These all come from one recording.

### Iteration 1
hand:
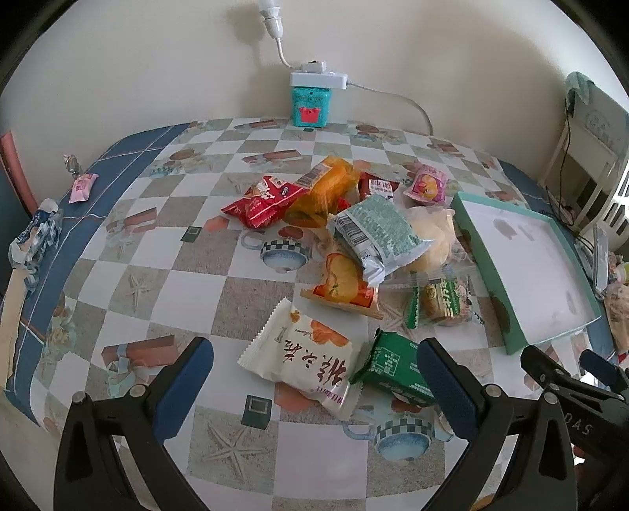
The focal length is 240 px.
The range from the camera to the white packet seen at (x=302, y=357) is 16.6 cm.
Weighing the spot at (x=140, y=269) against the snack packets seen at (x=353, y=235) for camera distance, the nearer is the snack packets seen at (x=353, y=235).

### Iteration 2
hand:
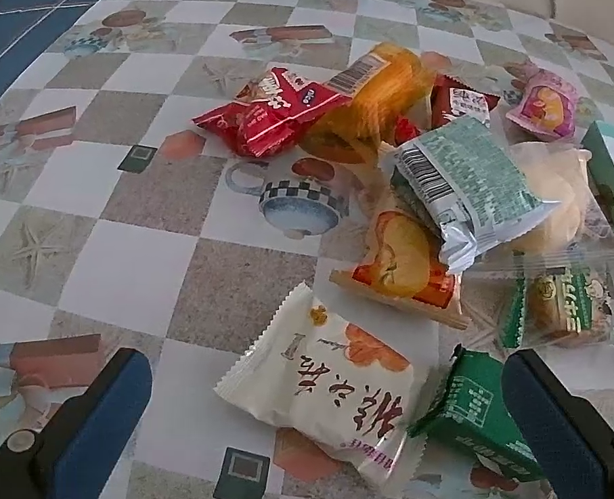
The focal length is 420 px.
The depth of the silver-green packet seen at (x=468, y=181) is 18.1 cm.

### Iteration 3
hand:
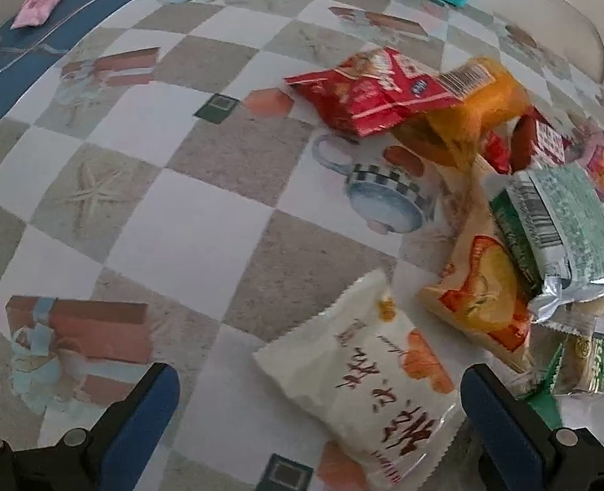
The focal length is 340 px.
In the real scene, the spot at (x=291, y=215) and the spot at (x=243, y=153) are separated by 4.7 cm, point to point.
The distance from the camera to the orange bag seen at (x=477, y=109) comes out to 17.4 cm.
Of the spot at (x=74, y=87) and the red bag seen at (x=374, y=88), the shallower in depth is the red bag seen at (x=374, y=88).
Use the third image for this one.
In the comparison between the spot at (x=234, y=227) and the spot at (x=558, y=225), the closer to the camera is the spot at (x=558, y=225).
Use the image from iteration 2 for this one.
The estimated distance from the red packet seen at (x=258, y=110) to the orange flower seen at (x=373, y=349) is 14.6 cm.

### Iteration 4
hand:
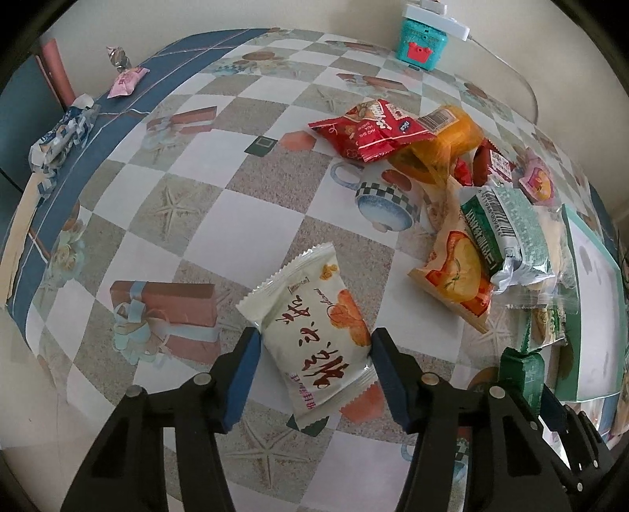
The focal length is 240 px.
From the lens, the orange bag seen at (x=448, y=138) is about 16.1 cm away.
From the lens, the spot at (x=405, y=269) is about 15.8 cm away.
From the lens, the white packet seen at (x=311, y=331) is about 11.5 cm away.

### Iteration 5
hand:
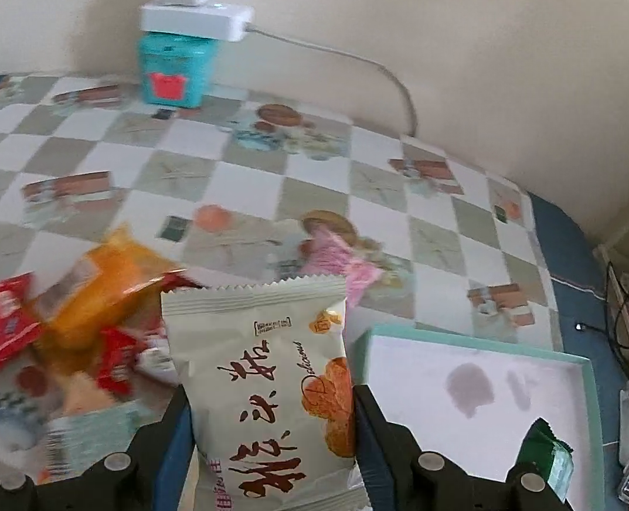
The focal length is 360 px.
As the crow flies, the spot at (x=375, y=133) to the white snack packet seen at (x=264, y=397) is 40.4 cm.

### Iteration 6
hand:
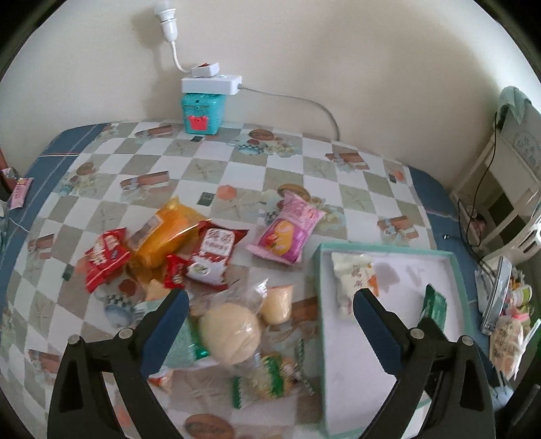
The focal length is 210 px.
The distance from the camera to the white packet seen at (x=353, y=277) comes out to 23.5 cm.
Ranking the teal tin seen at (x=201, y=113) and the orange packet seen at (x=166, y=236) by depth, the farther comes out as the teal tin.
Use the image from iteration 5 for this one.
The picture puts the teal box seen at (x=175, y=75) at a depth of 34.1 cm.
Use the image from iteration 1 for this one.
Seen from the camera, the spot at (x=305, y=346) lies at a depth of 17.1 cm.
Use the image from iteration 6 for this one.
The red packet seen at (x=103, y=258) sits 17.8 cm from the camera.
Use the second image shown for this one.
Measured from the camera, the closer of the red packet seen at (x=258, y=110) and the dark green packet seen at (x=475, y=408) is the dark green packet.
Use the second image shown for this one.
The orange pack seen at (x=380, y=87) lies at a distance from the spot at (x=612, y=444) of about 24.5 cm.
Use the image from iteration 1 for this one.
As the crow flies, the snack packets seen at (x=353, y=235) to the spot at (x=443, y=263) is 9.3 cm.
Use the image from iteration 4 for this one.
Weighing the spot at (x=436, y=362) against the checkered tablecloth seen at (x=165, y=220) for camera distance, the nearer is the spot at (x=436, y=362).
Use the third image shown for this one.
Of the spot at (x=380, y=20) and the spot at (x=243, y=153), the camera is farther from the spot at (x=380, y=20).
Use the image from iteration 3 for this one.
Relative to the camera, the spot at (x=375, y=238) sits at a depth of 16.8 cm.
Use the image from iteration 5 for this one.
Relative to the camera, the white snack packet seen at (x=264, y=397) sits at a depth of 10.2 cm.
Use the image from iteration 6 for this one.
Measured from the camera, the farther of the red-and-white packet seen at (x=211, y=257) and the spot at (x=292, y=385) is the red-and-white packet seen at (x=211, y=257).
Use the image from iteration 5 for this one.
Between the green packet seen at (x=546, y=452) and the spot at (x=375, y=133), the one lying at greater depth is the spot at (x=375, y=133).
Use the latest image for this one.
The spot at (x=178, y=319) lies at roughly 9.0 cm from the camera.
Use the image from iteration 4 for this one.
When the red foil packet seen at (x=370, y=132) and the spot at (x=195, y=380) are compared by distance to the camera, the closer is the spot at (x=195, y=380).
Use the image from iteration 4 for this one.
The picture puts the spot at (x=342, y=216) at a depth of 16.8 cm.
